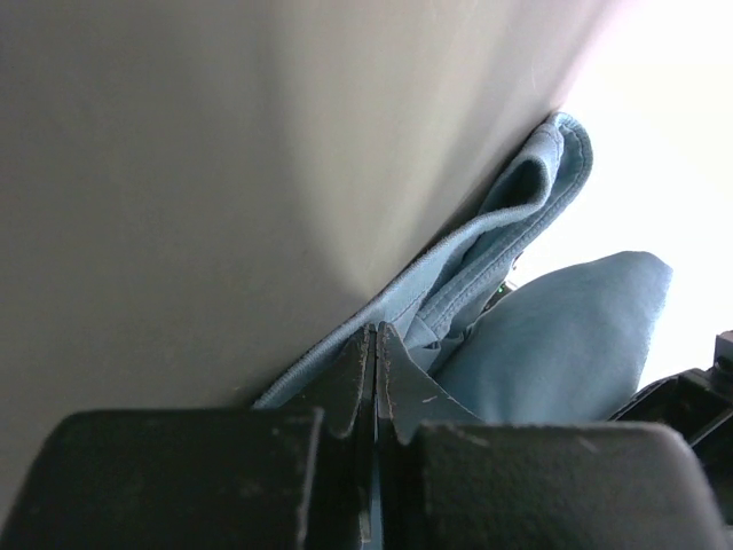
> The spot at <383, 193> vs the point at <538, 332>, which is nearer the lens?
the spot at <383, 193>
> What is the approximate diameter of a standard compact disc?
A standard compact disc is approximately 12 centimetres in diameter.
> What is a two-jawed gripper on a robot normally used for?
It is normally used for grasping, holding and releasing objects.
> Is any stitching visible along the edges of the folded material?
Yes, stitching is visible.
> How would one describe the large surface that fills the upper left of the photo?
It is a plain, smooth, greyish surface with soft shadows across it.
